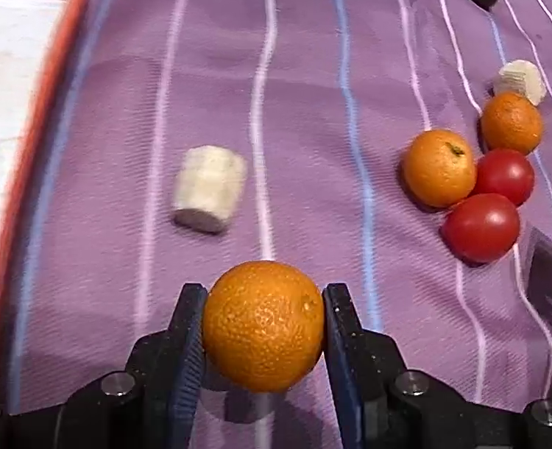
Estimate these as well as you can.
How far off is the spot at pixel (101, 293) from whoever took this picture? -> 150 millimetres
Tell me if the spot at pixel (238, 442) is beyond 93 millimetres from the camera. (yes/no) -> yes
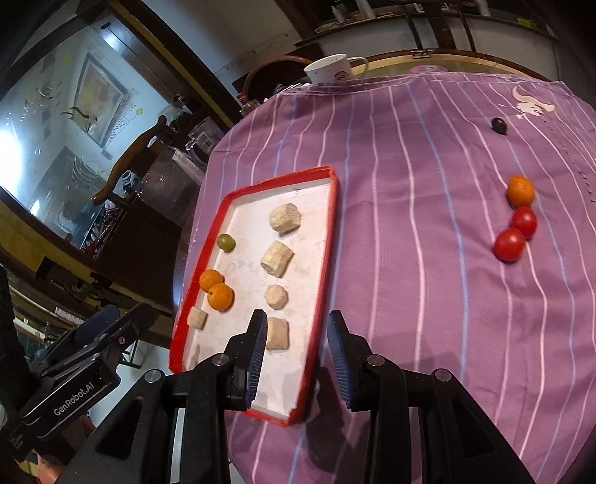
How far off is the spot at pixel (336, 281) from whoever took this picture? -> 230 millimetres
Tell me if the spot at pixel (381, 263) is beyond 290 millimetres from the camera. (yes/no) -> no
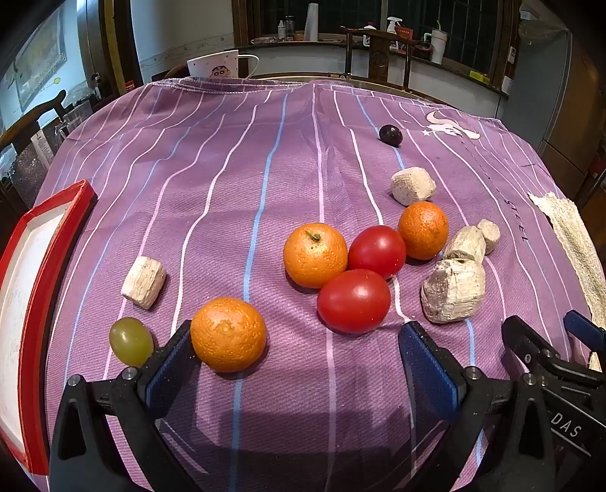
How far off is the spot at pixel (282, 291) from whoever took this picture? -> 122 millimetres
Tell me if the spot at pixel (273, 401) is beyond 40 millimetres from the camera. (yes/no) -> yes
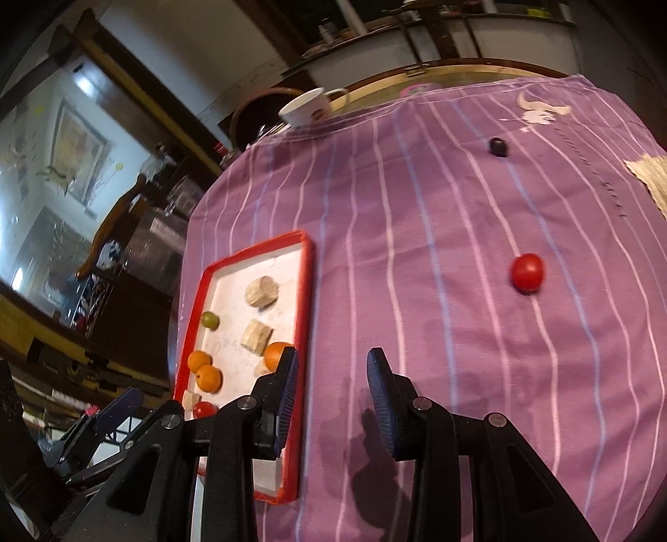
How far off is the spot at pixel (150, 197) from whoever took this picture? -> 1081 millimetres
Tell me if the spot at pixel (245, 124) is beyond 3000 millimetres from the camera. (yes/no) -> no
